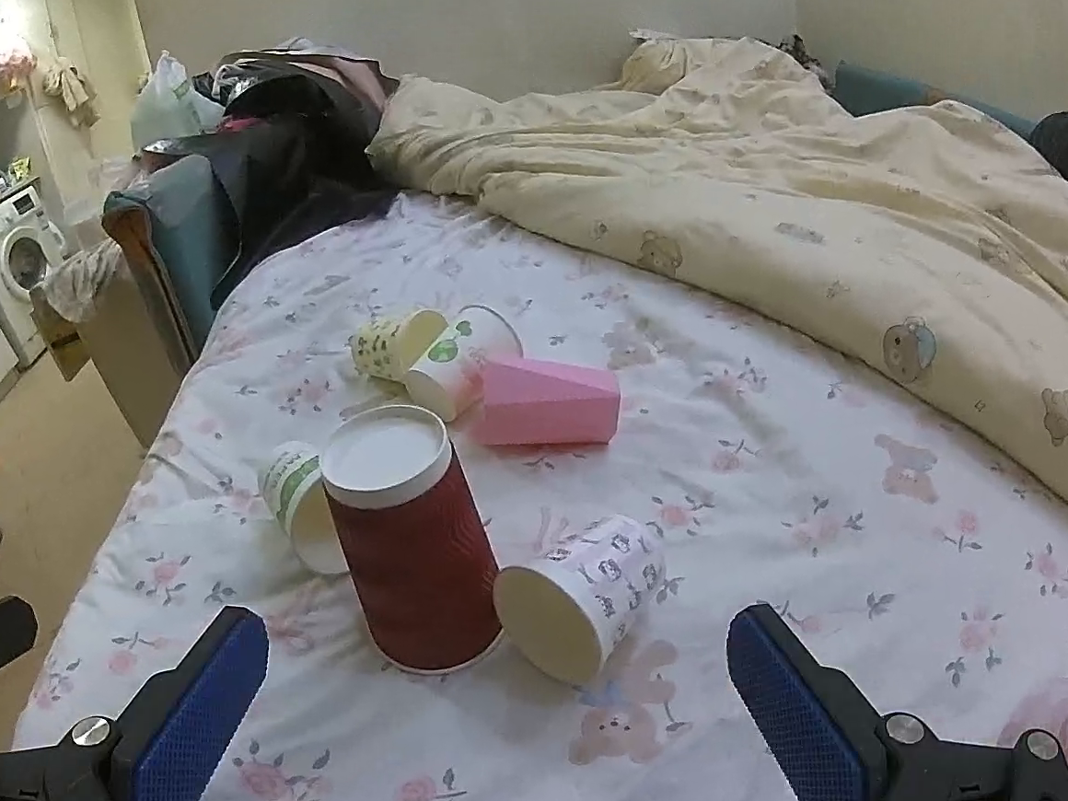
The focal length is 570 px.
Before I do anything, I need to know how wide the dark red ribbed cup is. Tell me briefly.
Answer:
Close to 68 millimeters.
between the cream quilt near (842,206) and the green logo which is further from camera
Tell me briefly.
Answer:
The cream quilt, I'd say.
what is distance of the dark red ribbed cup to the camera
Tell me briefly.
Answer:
Maybe 242 millimeters.
